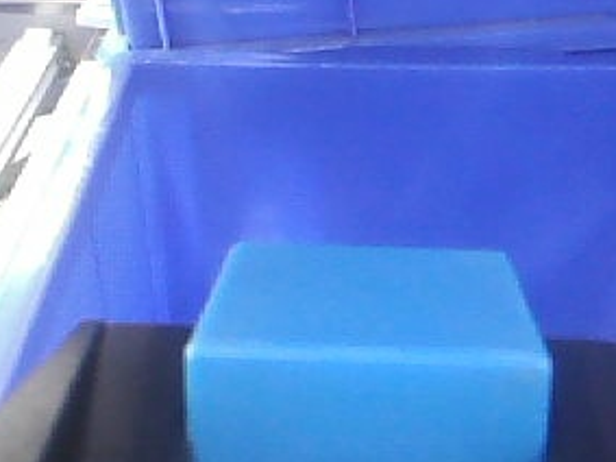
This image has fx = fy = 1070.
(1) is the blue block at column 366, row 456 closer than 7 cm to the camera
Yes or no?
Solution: No.
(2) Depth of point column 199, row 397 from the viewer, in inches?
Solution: 4.1 in.
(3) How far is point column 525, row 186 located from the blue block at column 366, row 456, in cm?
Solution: 49.8 cm.
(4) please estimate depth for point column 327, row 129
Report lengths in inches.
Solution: 22.6 in.
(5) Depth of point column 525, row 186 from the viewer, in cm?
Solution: 58.8 cm.
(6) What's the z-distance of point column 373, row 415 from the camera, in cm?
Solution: 10.4 cm.
